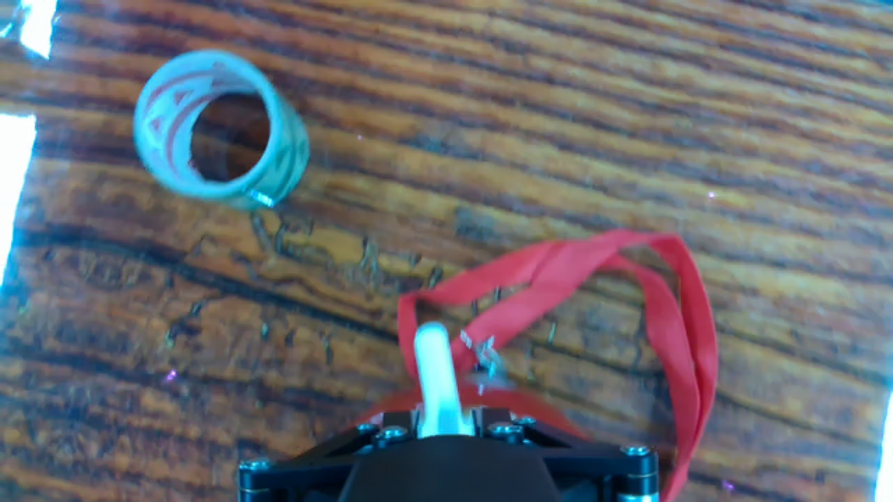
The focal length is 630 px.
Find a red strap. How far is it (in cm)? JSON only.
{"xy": [550, 265], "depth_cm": 40.9}
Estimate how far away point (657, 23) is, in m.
0.42
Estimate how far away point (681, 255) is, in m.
0.40
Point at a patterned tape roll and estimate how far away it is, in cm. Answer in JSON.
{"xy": [203, 75], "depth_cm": 39.6}
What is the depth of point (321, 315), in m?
0.42
